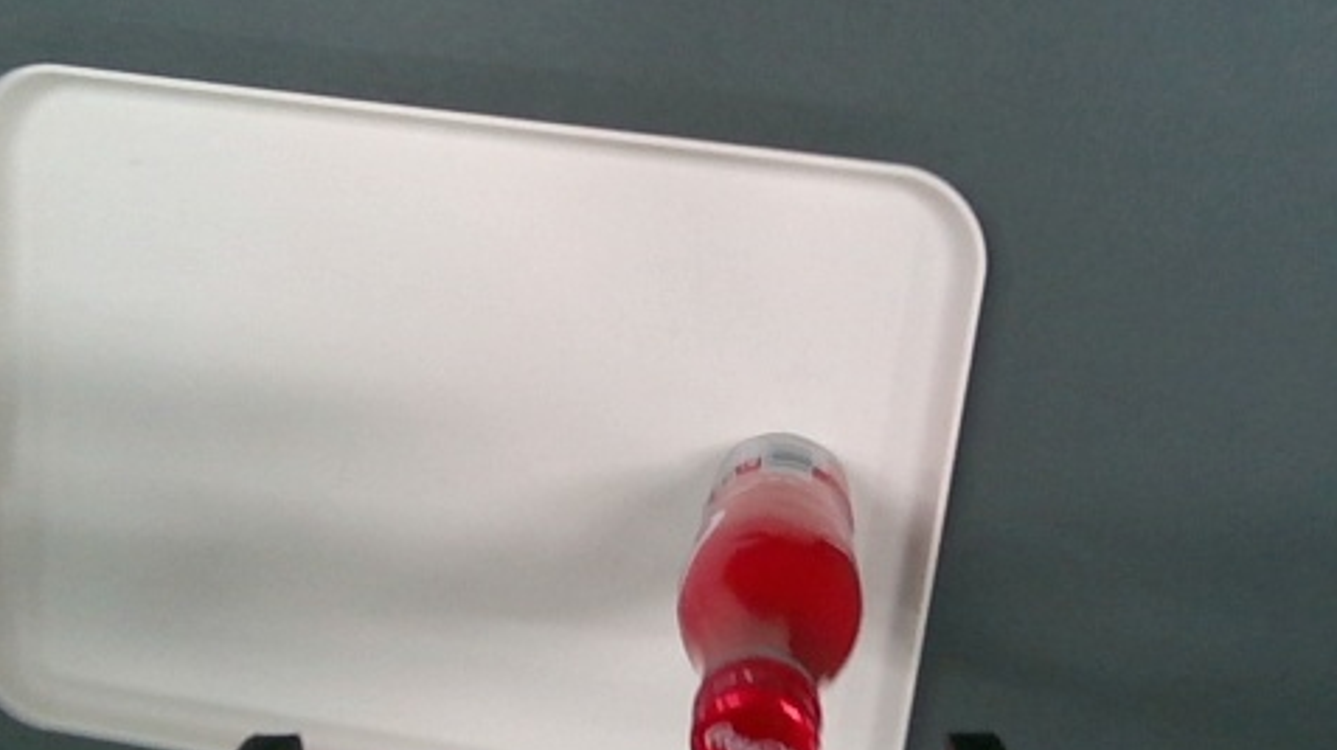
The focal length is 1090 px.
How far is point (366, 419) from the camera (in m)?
0.411
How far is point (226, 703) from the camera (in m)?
0.436
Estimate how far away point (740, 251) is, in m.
0.389
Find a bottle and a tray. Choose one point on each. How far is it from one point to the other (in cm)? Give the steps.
Bottle: at (771, 591), depth ≈ 27.1 cm
Tray: at (360, 397), depth ≈ 40.9 cm
Offset in the image plane ≈ 15.1 cm
Depth offset = 40.9 − 27.1 = 13.8 cm
Total distance = √(offset in the image plane² + depth offset²) = √(15.1² + 13.8²) = 20.5 cm
